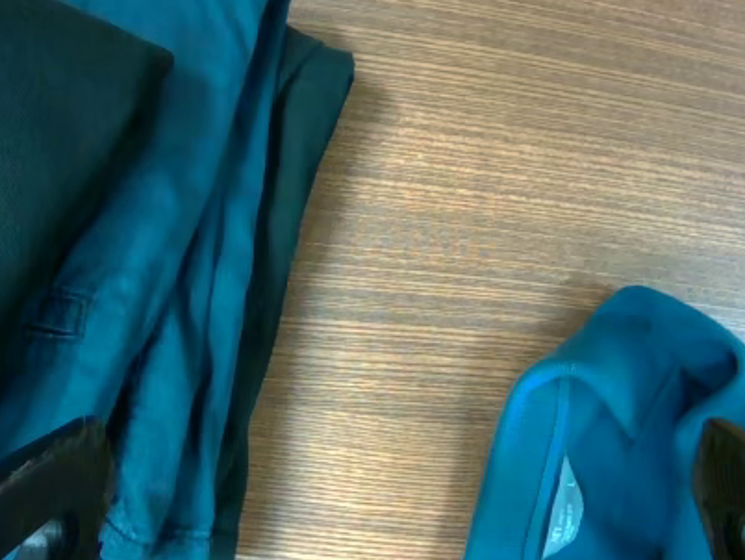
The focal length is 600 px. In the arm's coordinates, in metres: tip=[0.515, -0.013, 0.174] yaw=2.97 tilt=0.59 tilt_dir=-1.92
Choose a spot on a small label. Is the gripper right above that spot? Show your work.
Small label: pixel (568, 496)
Spot straight below the gripper: (355, 356)
Gap right in the picture ~ 0.096 m
Gap up in the picture ~ -0.063 m
Picture right, in the arm's axes = (cos(yaw), sin(yaw)) = (cos(2.97), sin(2.97)) = (-0.985, 0.171)
Picture up, in the arm's axes = (-sin(yaw), cos(yaw)) = (-0.171, -0.985)
Move = gap right * picture right + gap up * picture up = 0.096 * (-0.985, 0.171) + (-0.063) * (-0.171, -0.985) = (-0.084, 0.078) m
Target = tip + move = (0.515, -0.013) + (-0.084, 0.078) = (0.431, 0.065) m
Distance to move = sqrt((-0.084)**2 + 0.078**2) = 0.115 m
Lined up (within 0.02 m)? 0.115 >= 0.02, so no
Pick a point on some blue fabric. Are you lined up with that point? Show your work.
Blue fabric: pixel (614, 403)
Spot straight below the gripper: (355, 356)
Gap right in the picture ~ 0.109 m
Gap up in the picture ~ -0.018 m
Picture right, in the arm's axes = (cos(yaw), sin(yaw)) = (cos(2.97), sin(2.97)) = (-0.985, 0.171)
Picture up, in the arm's axes = (-sin(yaw), cos(yaw)) = (-0.171, -0.985)
Move = gap right * picture right + gap up * picture up = 0.109 * (-0.985, 0.171) + (-0.018) * (-0.171, -0.985) = (-0.104, 0.036) m
Target = tip + move = (0.515, -0.013) + (-0.104, 0.036) = (0.411, 0.023) m
Distance to move = sqrt((-0.104)**2 + 0.036**2) = 0.110 m
Lined up (within 0.02 m)? 0.110 >= 0.02, so no
